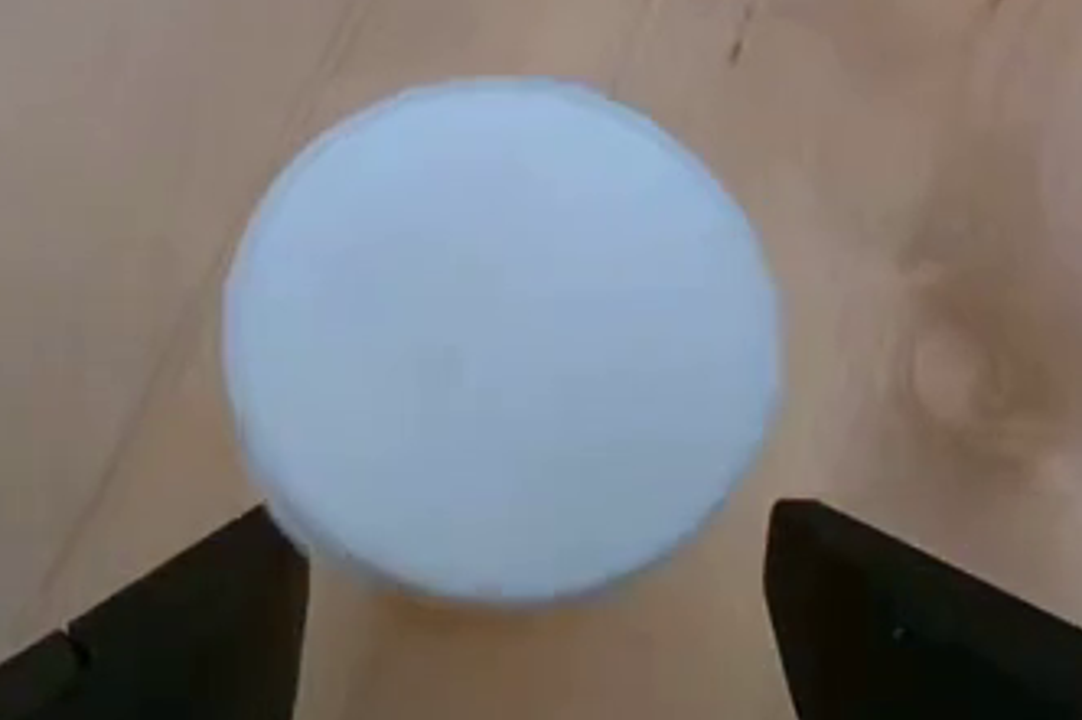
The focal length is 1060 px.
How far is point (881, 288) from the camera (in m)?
0.155
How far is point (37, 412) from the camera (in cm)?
14.8
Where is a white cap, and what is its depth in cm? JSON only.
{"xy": [503, 333], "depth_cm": 8.4}
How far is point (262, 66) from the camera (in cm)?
16.6
